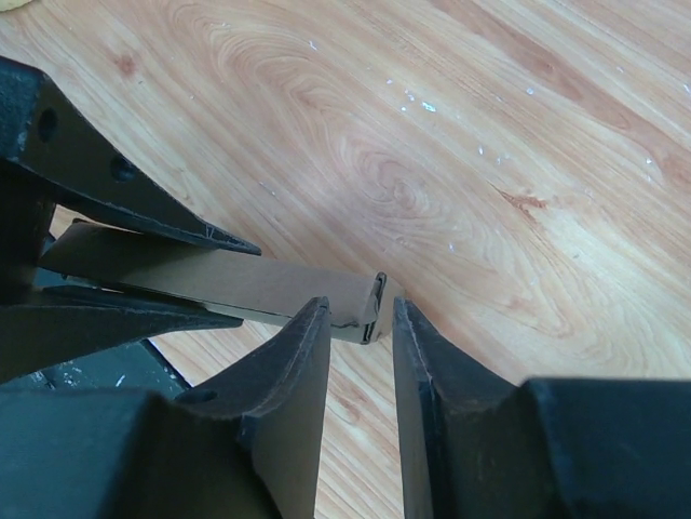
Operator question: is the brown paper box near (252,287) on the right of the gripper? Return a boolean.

False

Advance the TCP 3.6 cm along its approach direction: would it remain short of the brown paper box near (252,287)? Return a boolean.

False

